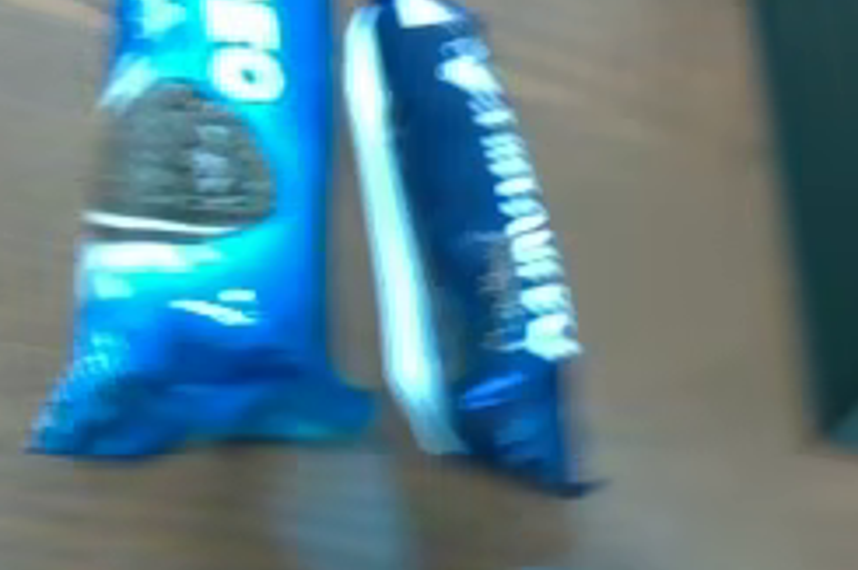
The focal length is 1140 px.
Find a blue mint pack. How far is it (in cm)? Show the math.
Pixel: (478, 312)
Opposite edges: (371, 245), (548, 219)
Span in pixels = sqrt((548 - 371)**2 + (245 - 219)**2) = 179 px
Actual span ~ 3.9 cm
Depth = focal length * actual span / span in pixels = 1140 * 3.9 / 179 = 24.8 cm
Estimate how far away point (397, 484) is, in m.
0.232
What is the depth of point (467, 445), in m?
0.224
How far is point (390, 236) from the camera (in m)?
0.250
